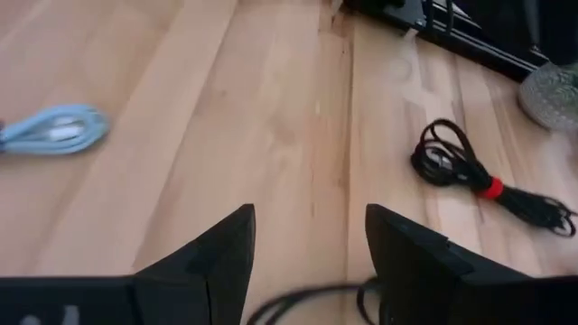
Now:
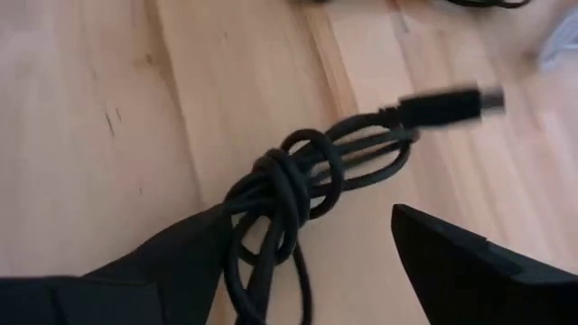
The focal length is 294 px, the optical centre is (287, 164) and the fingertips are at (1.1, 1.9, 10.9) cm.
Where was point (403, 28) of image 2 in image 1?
[481, 219]
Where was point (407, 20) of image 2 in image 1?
[484, 214]
